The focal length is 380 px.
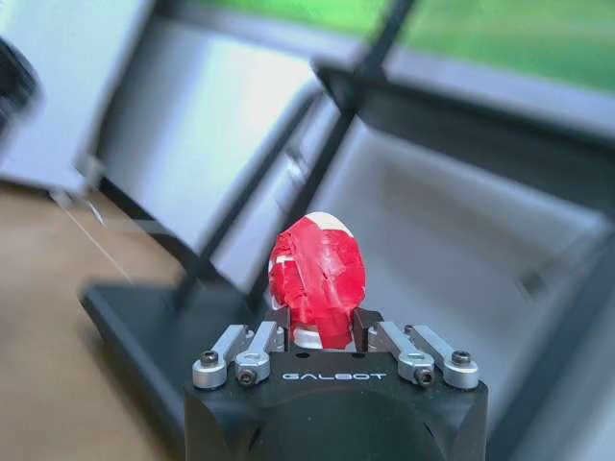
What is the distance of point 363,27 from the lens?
0.933 m

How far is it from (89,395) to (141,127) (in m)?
1.037

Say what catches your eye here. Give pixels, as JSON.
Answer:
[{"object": "red-and-white wrapper", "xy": [317, 277]}]

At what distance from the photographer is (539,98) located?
2.285 feet

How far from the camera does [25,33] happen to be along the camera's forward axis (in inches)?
35.47

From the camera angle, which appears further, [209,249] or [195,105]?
[195,105]

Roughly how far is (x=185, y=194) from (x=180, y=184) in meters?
0.045

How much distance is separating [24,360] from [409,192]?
763 millimetres

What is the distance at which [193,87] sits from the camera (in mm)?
1228

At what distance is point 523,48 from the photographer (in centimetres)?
72.1

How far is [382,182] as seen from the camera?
2.863 feet

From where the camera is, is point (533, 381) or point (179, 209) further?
point (179, 209)

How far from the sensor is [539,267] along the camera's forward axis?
26.39 inches

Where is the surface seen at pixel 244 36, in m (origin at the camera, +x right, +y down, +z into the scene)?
(-0.178, -0.597, 1.133)

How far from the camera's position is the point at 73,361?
1.990 feet

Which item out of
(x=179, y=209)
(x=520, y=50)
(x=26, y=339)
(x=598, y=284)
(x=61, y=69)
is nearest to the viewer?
(x=598, y=284)

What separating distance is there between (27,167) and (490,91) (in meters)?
1.180

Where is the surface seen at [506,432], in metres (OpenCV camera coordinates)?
(0.232, 0.228, 0.426)
